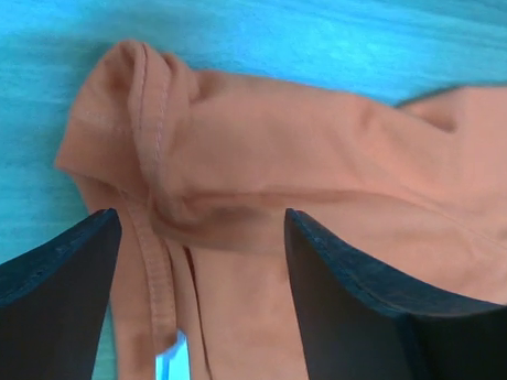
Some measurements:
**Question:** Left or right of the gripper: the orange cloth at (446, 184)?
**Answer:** Right.

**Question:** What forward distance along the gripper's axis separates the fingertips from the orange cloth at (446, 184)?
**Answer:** ~0.045 m.

